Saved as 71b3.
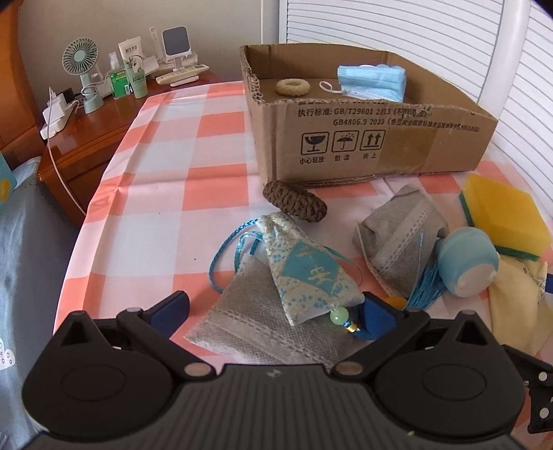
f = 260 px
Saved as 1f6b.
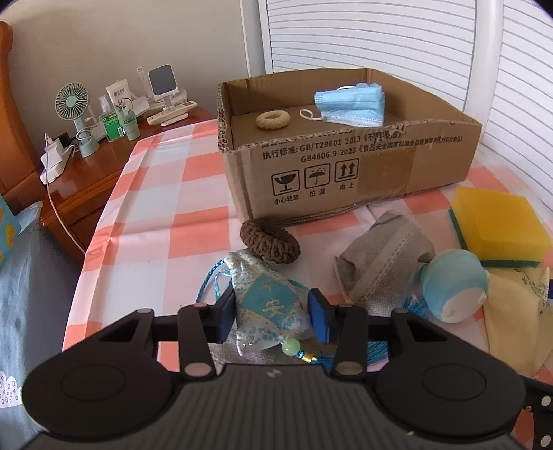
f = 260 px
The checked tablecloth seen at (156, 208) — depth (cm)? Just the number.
25.0
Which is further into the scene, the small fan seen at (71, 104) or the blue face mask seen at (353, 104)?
small fan
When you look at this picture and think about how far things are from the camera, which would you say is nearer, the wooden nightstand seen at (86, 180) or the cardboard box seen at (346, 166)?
cardboard box
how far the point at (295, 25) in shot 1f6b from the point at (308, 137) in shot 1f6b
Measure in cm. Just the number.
73.0
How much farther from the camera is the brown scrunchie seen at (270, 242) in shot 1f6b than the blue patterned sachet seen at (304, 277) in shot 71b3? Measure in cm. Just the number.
3.6
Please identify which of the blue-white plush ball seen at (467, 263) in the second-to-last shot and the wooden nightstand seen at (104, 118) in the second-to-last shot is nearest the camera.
blue-white plush ball
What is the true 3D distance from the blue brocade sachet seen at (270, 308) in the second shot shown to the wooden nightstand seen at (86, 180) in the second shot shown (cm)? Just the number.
52.9
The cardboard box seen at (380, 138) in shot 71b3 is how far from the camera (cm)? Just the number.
18.2
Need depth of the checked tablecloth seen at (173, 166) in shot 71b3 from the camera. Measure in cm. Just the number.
23.2
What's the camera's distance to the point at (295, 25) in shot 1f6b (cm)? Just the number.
60.7
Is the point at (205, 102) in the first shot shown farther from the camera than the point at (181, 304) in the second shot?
Yes.
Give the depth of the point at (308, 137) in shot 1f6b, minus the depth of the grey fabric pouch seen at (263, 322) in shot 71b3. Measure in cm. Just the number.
3.4
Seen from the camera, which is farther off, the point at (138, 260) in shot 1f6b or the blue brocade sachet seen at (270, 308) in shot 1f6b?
point at (138, 260) in shot 1f6b
